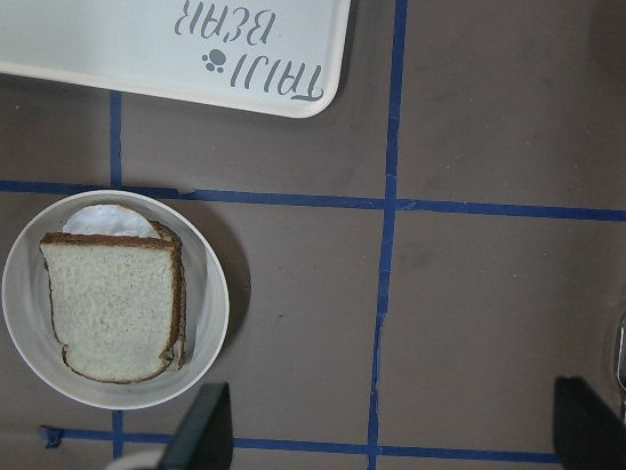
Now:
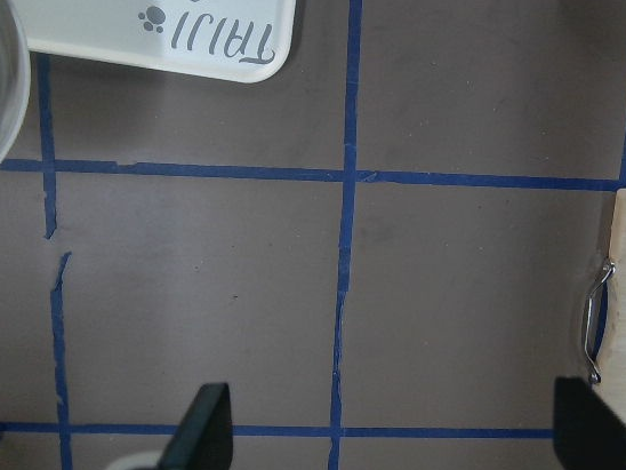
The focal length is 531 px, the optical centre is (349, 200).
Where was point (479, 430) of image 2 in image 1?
[512, 454]
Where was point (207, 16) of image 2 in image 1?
[263, 58]
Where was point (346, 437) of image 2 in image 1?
[382, 455]
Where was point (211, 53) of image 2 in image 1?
[266, 91]
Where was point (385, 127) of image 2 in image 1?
[424, 159]
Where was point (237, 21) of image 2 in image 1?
[290, 62]
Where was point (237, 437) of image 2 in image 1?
[275, 450]
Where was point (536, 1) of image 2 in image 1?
[567, 44]
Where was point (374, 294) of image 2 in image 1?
[411, 317]
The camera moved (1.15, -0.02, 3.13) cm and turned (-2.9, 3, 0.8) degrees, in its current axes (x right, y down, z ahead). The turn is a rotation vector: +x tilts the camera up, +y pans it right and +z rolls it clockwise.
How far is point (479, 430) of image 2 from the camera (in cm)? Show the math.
In image 1: (512, 454)
Lens distortion: small
Corrected for the turn = (512, 454) rotated by (2.9, -3, -0.8) degrees = (482, 416)
Shift in y = 416 - 430 = -14 px
Pixels from centre = 416 - 200 = 216 px
Depth = (focal length · move down - pixels from centre · move ahead) / shift = (531 · (-0.02) - 216 · 3.13) / (-14) = (-10.62 - 676.08) / (-14) = -686.7 / (-14) = 49.1 cm
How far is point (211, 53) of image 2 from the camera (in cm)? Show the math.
In image 1: (266, 91)
Lens distortion: small
Corrected for the turn = (266, 91) rotated by (2.9, -3, -0.8) degrees = (234, 63)
Shift in x = 234 - 211 = 23 px
Pixels from centre = 234 - 349 = -115 px
Depth = (focal length · move right - pixels from centre · move ahead) / shift = (531 · 1.15 - (-115) · 3.13) / 23 = (610.65 - (-359.95)) / 23 = 970.6 / 23 = 42.2 cm
